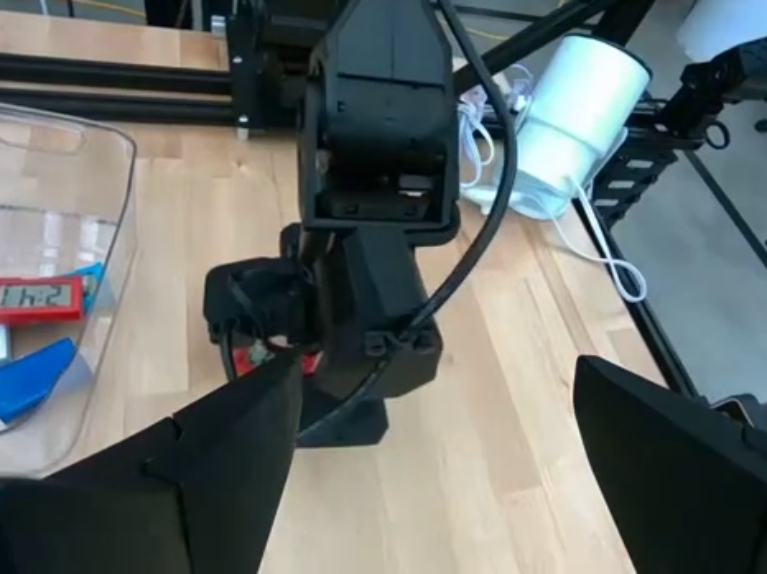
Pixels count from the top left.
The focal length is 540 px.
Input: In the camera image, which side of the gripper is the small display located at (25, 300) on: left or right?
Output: Left
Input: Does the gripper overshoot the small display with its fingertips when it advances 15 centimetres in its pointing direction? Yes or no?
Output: No
